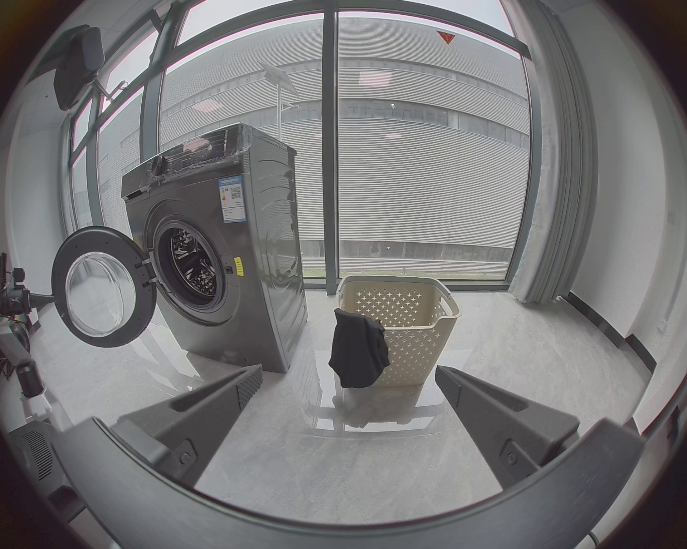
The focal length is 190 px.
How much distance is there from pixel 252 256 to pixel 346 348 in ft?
1.17

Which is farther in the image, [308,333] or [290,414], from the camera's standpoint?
[308,333]

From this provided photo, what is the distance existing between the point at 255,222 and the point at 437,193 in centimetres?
110.8

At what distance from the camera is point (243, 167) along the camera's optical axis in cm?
36.0

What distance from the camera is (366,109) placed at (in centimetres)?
86.6

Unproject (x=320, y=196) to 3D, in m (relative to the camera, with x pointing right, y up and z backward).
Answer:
(-0.137, 0.463, -1.058)

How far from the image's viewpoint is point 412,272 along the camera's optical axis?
4.309 ft

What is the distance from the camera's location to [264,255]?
0.49m

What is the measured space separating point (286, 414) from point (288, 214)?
724 mm

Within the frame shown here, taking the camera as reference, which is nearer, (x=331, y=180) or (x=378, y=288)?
(x=378, y=288)

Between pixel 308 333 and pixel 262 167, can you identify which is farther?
pixel 308 333

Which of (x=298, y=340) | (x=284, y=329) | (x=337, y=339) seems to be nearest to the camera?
(x=337, y=339)

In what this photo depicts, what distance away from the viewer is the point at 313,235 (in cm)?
117.6

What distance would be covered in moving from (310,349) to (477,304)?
111.4cm

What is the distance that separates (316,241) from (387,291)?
0.65 meters

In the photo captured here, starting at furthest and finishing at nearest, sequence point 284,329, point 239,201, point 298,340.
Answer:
point 298,340, point 284,329, point 239,201

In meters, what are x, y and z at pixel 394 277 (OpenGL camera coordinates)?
(0.196, -0.015, -0.698)

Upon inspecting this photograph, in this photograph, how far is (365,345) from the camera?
0.47 meters

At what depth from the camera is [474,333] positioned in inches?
33.68

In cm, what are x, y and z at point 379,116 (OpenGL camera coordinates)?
(21.1, 93.2, -88.4)

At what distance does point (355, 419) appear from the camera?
52.0cm

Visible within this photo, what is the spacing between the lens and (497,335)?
81.9 cm

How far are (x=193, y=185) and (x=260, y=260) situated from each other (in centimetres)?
27.6
